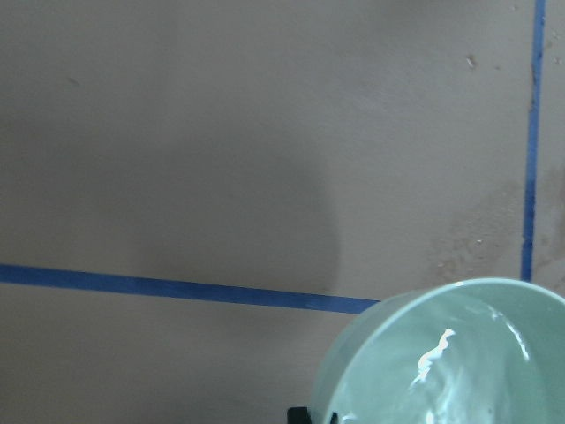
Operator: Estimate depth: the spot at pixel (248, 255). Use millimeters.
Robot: roughly 251 mm
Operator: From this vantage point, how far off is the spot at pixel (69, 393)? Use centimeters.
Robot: roughly 22.3 cm
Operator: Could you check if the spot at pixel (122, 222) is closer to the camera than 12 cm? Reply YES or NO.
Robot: NO
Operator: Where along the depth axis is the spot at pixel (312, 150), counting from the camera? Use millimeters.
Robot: roughly 264 mm
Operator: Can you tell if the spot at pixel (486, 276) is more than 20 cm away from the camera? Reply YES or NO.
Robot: YES
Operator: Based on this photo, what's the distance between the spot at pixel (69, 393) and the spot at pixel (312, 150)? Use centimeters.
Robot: roughly 19.8 cm
